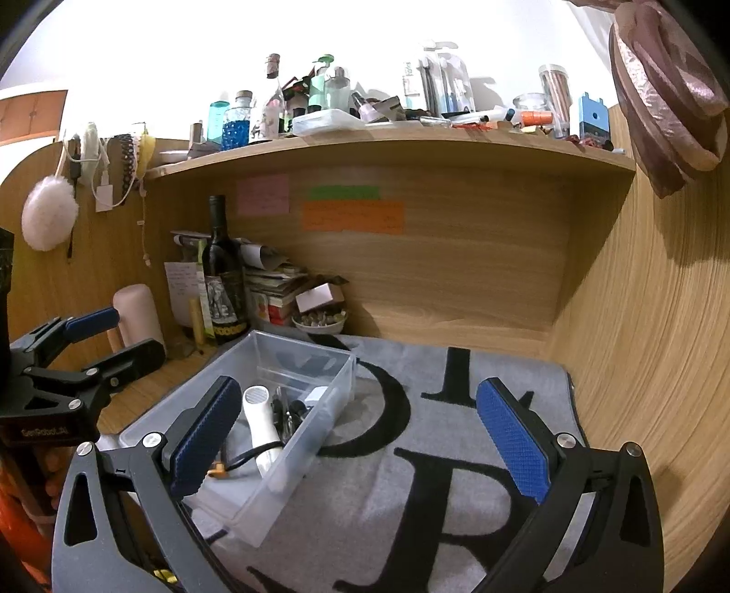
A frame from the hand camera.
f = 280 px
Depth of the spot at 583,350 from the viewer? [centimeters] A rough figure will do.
Approx. 32 cm
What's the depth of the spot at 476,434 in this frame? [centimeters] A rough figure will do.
Approx. 31 cm
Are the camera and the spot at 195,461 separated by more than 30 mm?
Yes
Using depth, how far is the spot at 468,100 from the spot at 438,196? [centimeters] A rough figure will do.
Approx. 19 cm
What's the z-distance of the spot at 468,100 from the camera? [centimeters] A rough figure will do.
Approx. 35 cm
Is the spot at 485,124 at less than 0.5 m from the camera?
Yes
